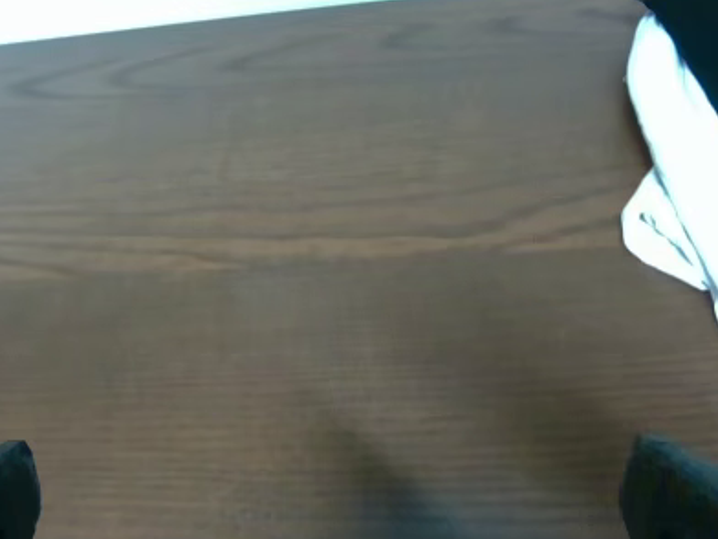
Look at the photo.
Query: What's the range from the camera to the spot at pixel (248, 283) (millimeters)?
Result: 320 millimeters
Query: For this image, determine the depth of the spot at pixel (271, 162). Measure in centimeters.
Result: 39.6 centimeters
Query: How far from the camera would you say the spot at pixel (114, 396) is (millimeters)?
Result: 274 millimeters
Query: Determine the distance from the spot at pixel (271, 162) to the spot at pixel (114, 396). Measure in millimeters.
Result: 189 millimeters
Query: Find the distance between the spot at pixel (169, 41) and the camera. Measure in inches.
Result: 21.7 inches
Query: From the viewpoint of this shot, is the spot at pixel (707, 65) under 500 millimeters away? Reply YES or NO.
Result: YES
